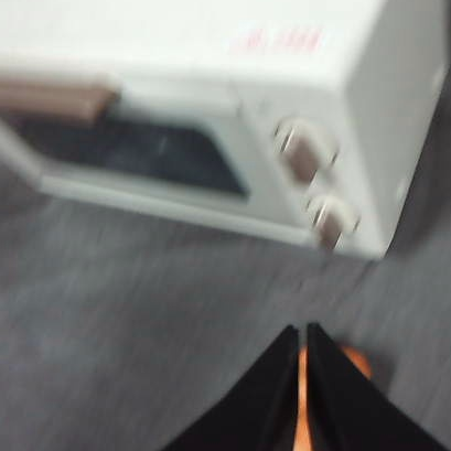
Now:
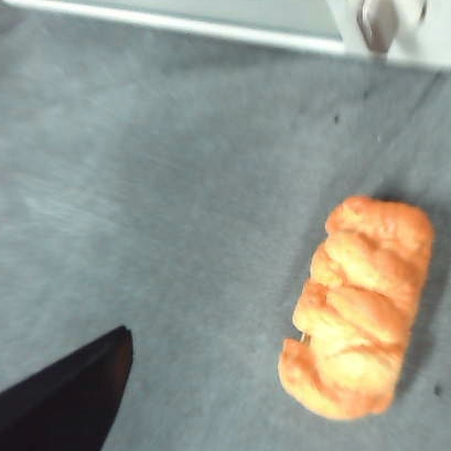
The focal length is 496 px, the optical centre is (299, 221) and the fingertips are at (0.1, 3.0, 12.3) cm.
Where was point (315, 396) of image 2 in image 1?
out of view
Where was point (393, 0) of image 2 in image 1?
[337, 216]
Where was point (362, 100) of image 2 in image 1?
[319, 274]
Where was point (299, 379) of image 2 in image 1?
out of view
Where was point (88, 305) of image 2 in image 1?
[85, 432]
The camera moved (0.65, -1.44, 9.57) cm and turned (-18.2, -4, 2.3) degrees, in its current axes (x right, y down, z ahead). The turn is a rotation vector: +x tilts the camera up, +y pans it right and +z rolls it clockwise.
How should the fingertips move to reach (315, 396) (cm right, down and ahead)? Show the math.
Match in image 1: out of view, so can't triangulate
Estimated depth ≈ 22.9 cm
Right of the camera = (x - centre x) * depth / focal length = (315 - 299) * 22.9 / 496 = 0.7 cm
Down from the camera = (y - centre y) * depth / focal length = (396 - 221) * 22.9 / 496 = 8.1 cm
From the fingertips = (right, down, depth) - fingertips = (0.7, 8.1, 22.9) - (0.1, 3.0, 12.3) = (0.6, 5.1, 10.6) cm
Would closing now pinch that exact spot? no
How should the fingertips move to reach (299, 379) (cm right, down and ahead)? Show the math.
Match in image 1: out of view, so can't triangulate
Estimated depth ≈ 23.4 cm
Right of the camera = (x - centre x) * depth / focal length = (299 - 299) * 23.4 / 496 = 0.0 cm
Down from the camera = (y - centre y) * depth / focal length = (379 - 221) * 23.4 / 496 = 7.5 cm
From the fingertips = (right, down, depth) - fingertips = (0.0, 7.5, 23.4) - (0.1, 3.0, 12.3) = (-0.1, 4.5, 11.1) cm
Would closing now pinch that exact spot? no
